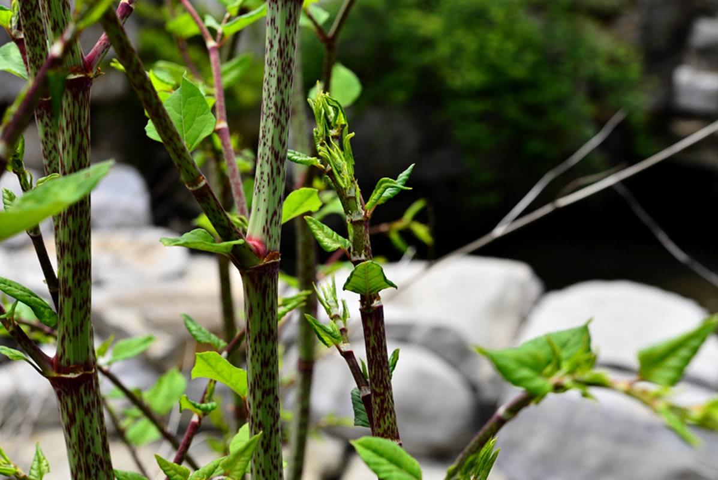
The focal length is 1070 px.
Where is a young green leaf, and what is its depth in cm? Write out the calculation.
Position in the image: (543, 359)
Edges: (499, 371), (589, 346)
Size in the image = sqrt((589 - 499)^2 + (371 - 346)^2) = 93 px
Real size: about 5.3 cm
Distance from the camera = focal length * real size / size in the image = 1070 * 5.3 / 93 = 61.0 cm
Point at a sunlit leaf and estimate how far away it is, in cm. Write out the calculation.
Position in the image: (367, 279)
Edges: (344, 283), (393, 282)
Size in the image = sqrt((393 - 344)^2 + (283 - 282)^2) = 49 px
Real size: about 3.0 cm
Distance from the camera = focal length * real size / size in the image = 1070 * 3.0 / 49 = 65.5 cm
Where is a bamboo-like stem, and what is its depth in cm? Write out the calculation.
Position in the image: (174, 141)
Edges: (105, 12), (245, 264)
Size in the image = sqrt((245 - 105)^2 + (264 - 12)^2) = 288 px
Real size: about 17.5 cm
Distance from the camera = focal length * real size / size in the image = 1070 * 17.5 / 288 = 65.0 cm
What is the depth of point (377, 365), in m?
0.683
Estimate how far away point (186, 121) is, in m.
0.770
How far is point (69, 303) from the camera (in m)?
0.705
